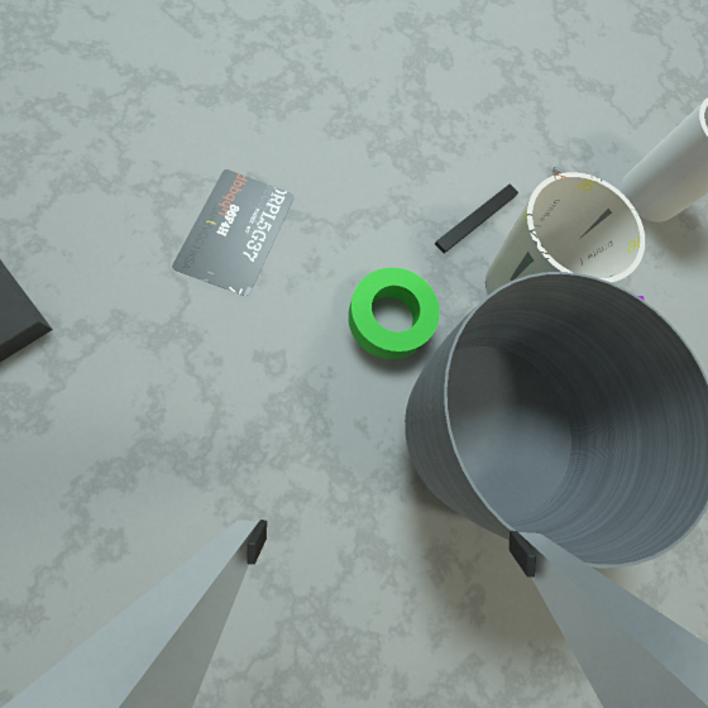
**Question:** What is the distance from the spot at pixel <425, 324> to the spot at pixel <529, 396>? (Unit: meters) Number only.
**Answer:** 0.087

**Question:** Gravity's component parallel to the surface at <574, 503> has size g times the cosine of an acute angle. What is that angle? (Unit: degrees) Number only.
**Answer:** 7

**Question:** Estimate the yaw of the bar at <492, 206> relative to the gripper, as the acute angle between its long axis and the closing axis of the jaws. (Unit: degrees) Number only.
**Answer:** 44

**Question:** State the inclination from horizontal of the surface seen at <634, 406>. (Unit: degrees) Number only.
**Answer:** 86

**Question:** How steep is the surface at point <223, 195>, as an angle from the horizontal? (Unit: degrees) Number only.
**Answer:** 0

